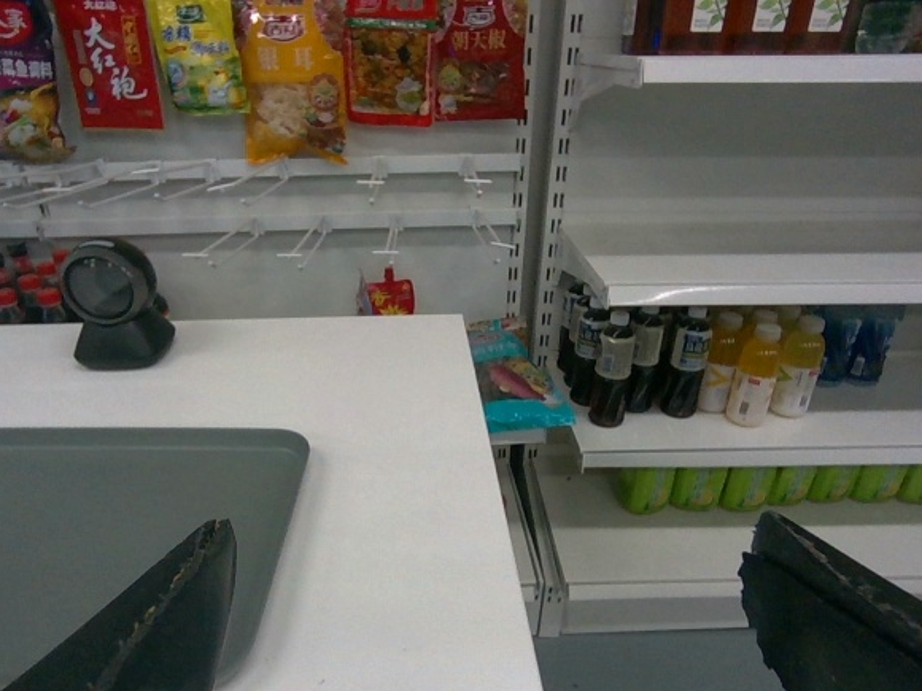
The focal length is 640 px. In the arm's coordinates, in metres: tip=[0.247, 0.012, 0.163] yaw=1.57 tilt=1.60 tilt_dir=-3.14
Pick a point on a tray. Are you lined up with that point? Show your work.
Tray: pixel (65, 542)
Going straight down, the gripper lands: below the image
Error right in the image ≈ -0.267 m
Error up in the image ≈ 0.258 m
Image right, in the arm's axes = (cos(yaw), sin(yaw)) = (cos(1.57), sin(1.57)) = (0.001, 1.000)
Image up, in the arm's axes = (-sin(yaw), cos(yaw)) = (-1.000, 0.001)
Move = error right × image right + error up × image up = -0.267 × (0.001, 1.000) + 0.258 × (-1.000, 0.001) = (-0.258, -0.267) m
Target = tip + move = (0.247, 0.012) + (-0.258, -0.267) = (-0.011, -0.255) m
Distance to move = √((-0.258)² + (-0.267)²) = 0.371 m
Lined up (within 0.02 m)? 0.371 ≥ 0.02, so no
